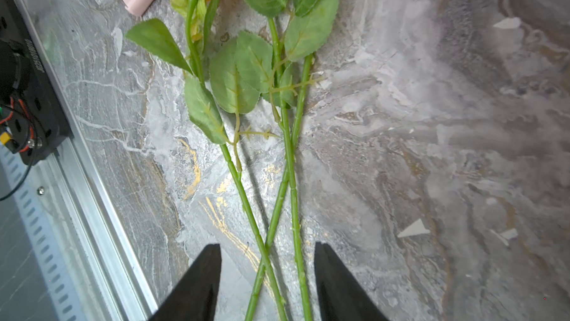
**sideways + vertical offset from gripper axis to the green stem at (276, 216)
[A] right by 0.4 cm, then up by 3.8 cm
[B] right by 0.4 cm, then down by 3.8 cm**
[B]

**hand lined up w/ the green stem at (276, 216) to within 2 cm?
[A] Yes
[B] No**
[B]

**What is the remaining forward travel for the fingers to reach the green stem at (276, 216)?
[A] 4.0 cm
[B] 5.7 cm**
[B]

